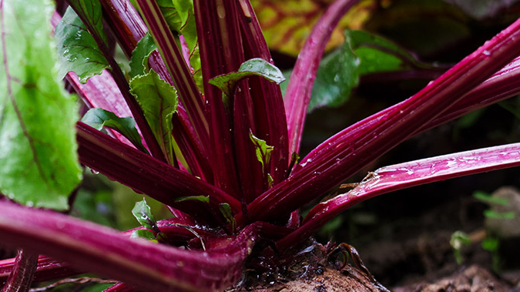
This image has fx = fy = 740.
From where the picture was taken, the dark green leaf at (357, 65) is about 35.2 centimetres away.
